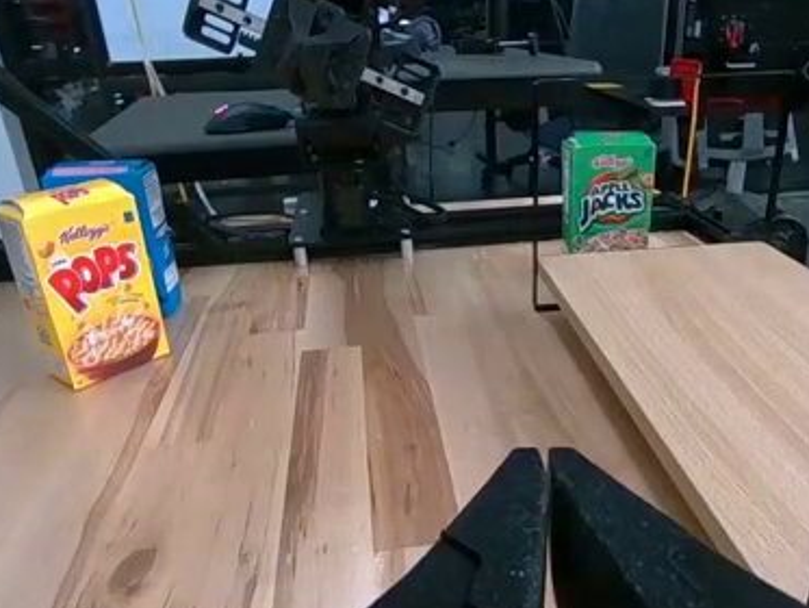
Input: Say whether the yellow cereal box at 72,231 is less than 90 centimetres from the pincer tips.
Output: yes
